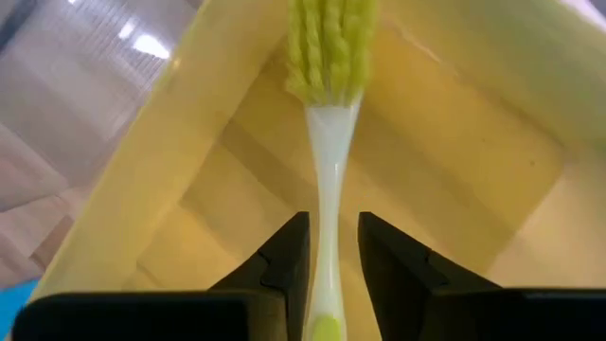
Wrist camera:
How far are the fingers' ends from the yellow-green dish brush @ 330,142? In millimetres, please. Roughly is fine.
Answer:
43 mm
